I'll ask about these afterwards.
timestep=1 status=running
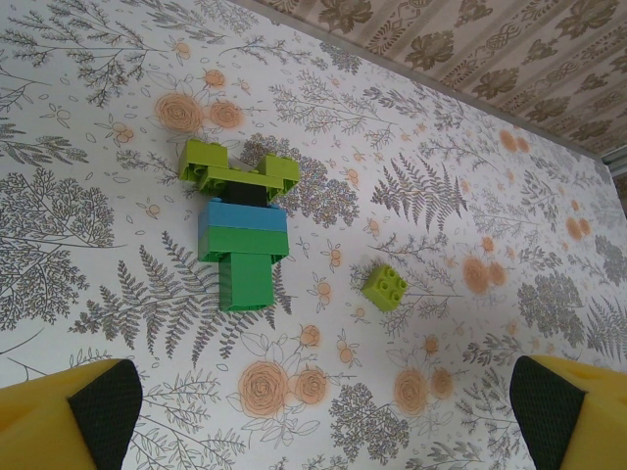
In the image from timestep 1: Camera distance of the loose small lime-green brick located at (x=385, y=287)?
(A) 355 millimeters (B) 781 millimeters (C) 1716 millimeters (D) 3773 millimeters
A
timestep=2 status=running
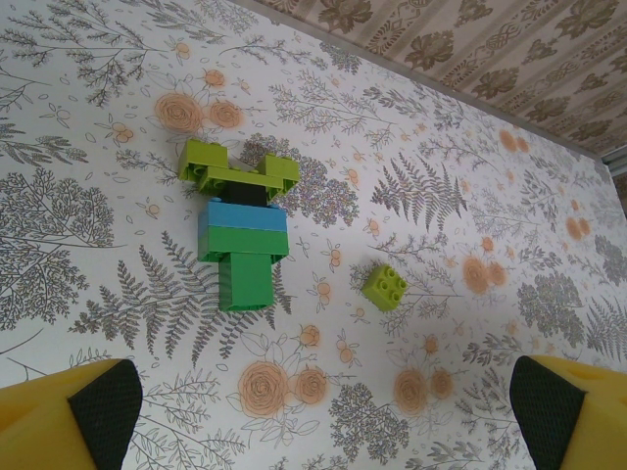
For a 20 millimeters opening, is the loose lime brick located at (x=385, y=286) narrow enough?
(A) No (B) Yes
A
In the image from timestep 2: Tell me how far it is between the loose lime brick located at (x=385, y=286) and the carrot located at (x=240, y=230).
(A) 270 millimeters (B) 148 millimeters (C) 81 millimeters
B
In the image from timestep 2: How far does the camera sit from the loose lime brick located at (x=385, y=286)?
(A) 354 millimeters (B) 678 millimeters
A
